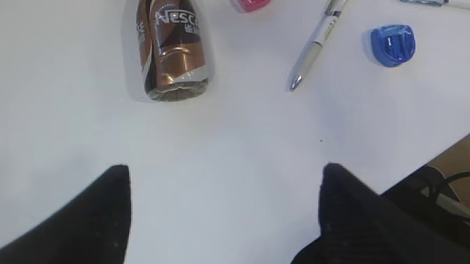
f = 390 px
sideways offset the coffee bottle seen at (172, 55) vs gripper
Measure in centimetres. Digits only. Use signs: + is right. -4.3
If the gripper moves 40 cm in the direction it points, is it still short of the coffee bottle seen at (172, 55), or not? nope
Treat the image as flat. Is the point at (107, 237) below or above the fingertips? below
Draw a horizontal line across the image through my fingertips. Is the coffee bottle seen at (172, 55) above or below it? above
